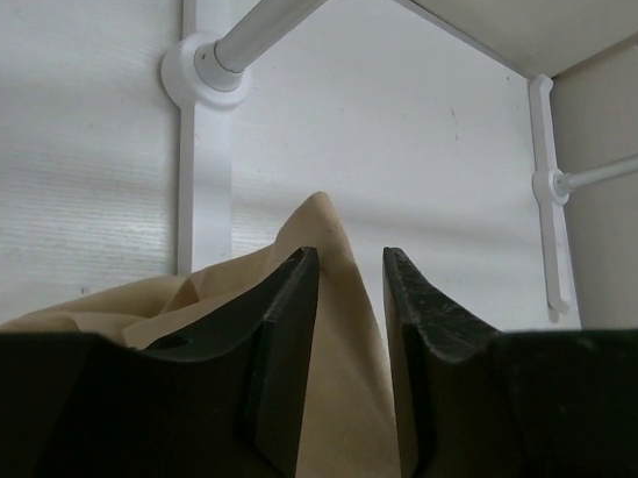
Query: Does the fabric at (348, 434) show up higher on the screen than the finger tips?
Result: No.
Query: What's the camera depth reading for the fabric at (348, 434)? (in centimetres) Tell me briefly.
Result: About 15.3 centimetres from the camera.
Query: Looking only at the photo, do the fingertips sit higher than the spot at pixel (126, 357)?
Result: Yes.
